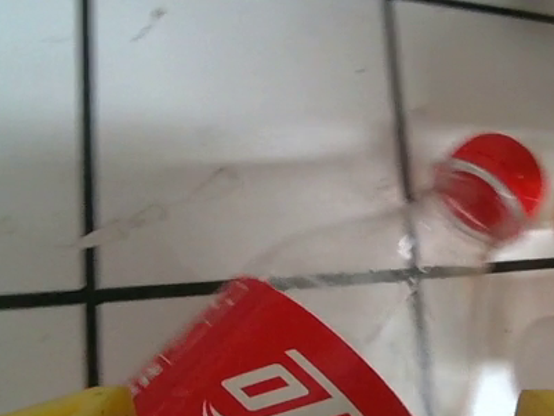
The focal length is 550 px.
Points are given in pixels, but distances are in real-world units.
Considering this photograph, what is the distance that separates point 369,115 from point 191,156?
0.062 metres

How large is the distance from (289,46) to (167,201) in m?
0.064

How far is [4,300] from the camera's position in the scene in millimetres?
140

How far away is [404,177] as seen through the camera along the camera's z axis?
0.598 feet

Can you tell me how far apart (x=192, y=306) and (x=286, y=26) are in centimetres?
9.3

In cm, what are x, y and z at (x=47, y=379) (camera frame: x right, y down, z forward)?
(-5.7, 4.3, 14.0)

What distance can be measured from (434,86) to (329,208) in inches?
2.46

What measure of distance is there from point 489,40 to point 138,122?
0.444ft

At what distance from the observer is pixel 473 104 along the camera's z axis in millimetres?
197

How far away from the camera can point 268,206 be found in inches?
6.53

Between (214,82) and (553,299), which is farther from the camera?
(553,299)

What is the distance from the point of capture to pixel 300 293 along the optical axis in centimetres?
16.4

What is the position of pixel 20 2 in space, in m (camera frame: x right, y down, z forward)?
(-0.070, -0.056, 0.154)

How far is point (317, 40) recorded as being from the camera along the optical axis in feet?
0.594

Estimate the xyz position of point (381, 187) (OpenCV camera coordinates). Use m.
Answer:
(0.035, -0.007, 0.179)

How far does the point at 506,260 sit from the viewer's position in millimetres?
190

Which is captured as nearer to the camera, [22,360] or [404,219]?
[22,360]

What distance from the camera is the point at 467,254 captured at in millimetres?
185

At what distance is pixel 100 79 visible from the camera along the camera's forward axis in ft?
0.515

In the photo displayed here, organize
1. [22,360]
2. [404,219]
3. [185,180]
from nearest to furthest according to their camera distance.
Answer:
[22,360] < [185,180] < [404,219]

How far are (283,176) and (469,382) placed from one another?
9.2cm

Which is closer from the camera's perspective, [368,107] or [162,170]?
[162,170]

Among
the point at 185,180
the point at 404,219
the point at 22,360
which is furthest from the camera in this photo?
the point at 404,219
